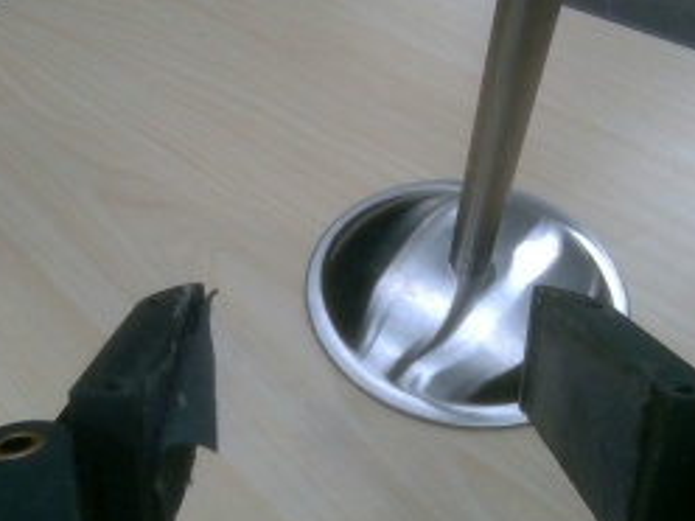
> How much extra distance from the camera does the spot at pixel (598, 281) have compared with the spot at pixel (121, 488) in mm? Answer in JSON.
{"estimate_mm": 219}
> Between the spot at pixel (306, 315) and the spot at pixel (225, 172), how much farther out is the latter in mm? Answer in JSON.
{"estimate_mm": 63}
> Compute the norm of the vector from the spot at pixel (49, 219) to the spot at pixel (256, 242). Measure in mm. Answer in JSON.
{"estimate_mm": 116}
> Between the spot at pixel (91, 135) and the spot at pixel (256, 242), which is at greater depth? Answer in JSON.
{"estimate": "spot at pixel (91, 135)"}
